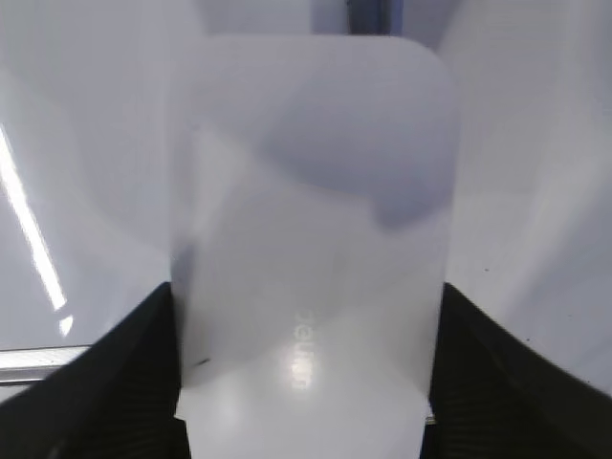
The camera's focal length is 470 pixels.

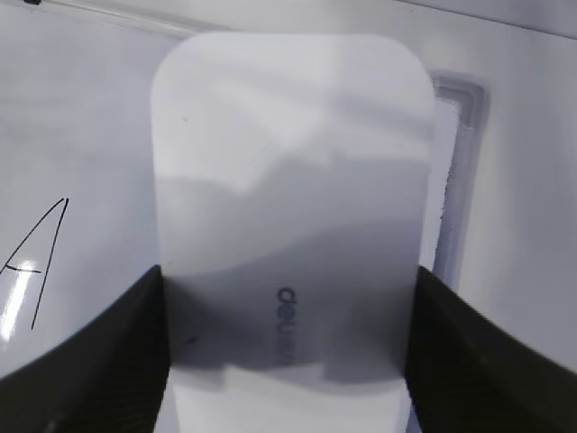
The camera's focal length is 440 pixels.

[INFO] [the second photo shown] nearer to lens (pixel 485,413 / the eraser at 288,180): Pixel 485,413
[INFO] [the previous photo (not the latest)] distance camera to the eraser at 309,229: 9.9 cm
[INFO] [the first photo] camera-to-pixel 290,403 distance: 11.3 cm
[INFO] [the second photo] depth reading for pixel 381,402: 11.6 cm
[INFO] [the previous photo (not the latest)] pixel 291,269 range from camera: 10.2 cm
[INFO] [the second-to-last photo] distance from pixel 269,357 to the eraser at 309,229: 3.3 cm
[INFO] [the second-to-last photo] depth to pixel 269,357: 10.9 cm
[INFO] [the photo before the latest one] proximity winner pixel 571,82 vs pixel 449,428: Pixel 449,428
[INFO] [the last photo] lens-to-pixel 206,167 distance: 9.7 cm
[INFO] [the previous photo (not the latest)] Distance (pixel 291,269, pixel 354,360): 2.7 cm
